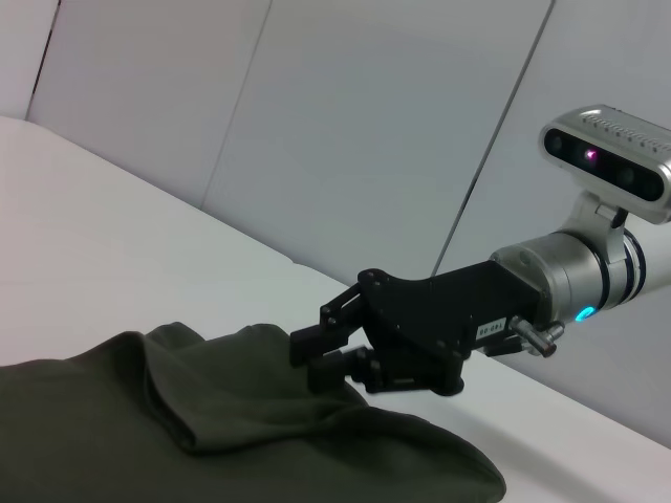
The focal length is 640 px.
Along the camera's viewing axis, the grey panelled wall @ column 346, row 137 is 892 millimetres out.
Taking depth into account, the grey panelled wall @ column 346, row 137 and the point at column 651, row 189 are 571 millimetres apart.
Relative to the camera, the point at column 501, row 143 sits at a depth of 809 millimetres.
